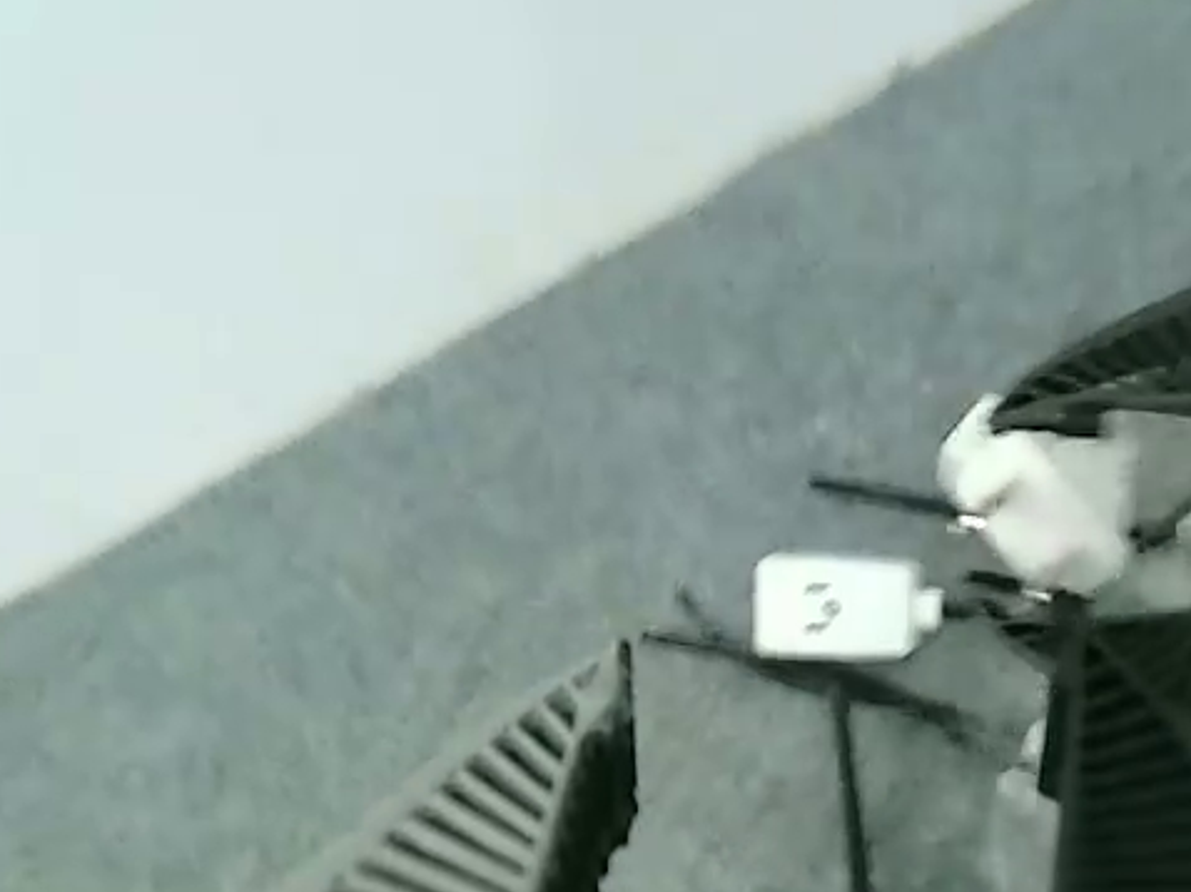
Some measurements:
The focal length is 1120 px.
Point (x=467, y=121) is 0.09 m above the tabletop.
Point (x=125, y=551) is 0.00 m above the tabletop.
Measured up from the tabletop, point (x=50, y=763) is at 0.00 m.
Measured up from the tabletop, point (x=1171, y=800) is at 0.21 m.
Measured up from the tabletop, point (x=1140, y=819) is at 0.21 m.
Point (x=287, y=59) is 0.14 m above the tabletop.
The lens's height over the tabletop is 0.30 m.
